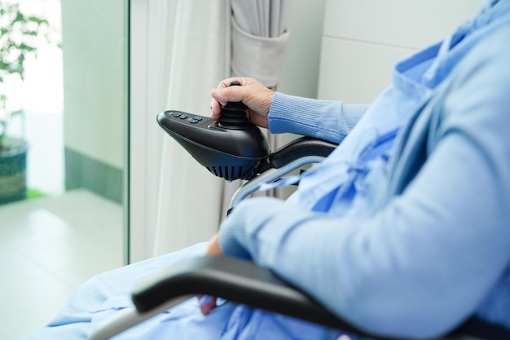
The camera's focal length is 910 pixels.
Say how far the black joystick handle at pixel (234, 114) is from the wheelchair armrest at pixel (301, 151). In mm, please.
About 115mm
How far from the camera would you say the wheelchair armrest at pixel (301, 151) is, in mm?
About 1356mm
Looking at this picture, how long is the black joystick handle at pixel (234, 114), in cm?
About 7.0cm
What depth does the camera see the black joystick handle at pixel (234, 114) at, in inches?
About 54.0in
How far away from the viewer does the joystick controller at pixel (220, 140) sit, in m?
About 1.337m
